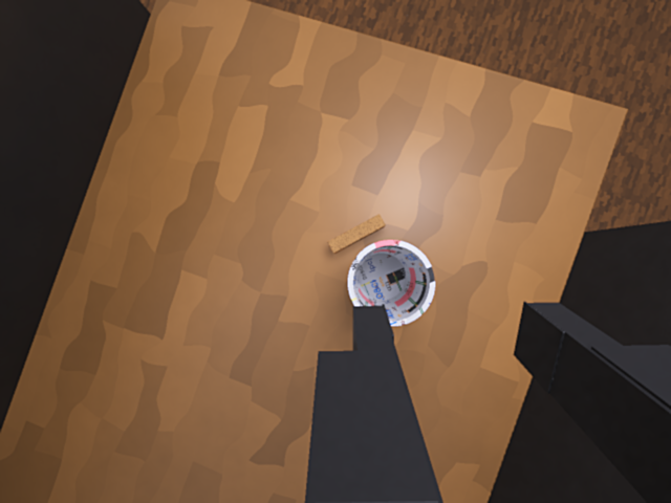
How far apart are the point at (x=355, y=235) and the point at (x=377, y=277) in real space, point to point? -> About 5.8 centimetres.
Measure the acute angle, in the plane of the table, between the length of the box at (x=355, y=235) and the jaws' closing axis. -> About 27 degrees.
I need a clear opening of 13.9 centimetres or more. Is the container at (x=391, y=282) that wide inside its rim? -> No.
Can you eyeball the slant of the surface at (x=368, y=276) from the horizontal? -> About 0 degrees.
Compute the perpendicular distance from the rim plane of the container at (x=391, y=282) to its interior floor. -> About 10.5 centimetres.
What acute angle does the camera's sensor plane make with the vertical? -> About 85 degrees.
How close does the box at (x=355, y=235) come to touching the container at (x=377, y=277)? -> About 1.8 centimetres.
